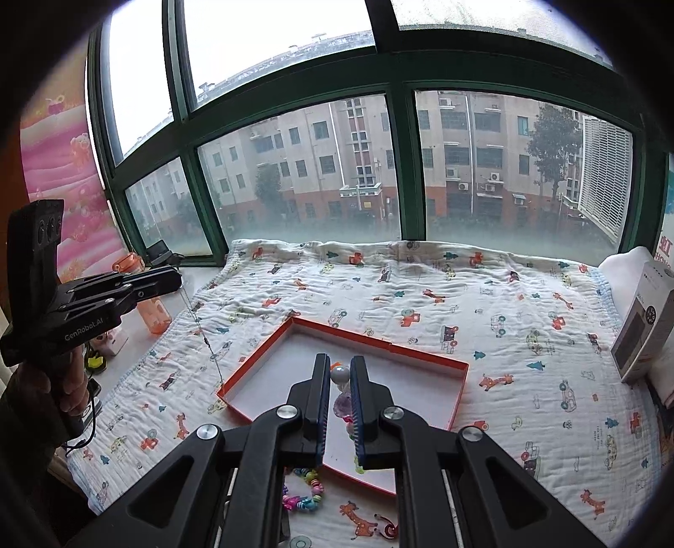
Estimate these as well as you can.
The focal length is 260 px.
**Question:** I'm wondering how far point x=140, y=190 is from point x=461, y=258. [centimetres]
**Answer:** Roughly 119.6 cm

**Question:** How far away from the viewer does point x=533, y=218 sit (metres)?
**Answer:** Roughly 0.445 m

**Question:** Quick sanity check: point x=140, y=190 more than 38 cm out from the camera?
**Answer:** Yes

